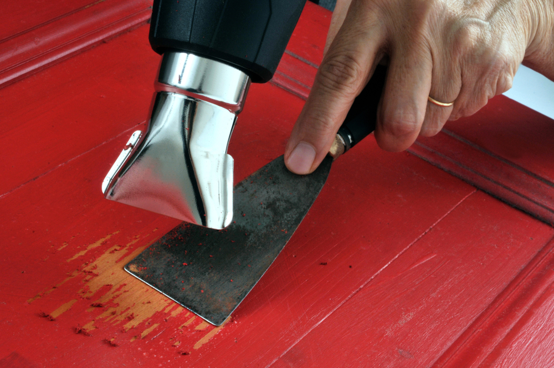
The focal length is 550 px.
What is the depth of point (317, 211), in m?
0.313
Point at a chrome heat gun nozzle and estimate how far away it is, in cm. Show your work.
Pixel: (183, 143)
Opposite edges: (162, 213), (210, 60)
Apparent span = sqrt((210 - 162)^2 + (213 - 60)^2) = 160 px
Physical span ≈ 6.6 cm
Distance = focal length * physical span / apparent span = 550 * 6.6 / 160 = 22.7 cm
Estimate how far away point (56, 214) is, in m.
0.281
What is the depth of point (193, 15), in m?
0.204
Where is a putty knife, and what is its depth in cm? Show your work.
Pixel: (251, 228)
Opposite edges: (169, 296), (384, 79)
Apparent span = sqrt((384 - 169)^2 + (296 - 79)^2) = 305 px
Physical span ≈ 15.9 cm
Distance = focal length * physical span / apparent span = 550 * 15.9 / 305 = 28.7 cm
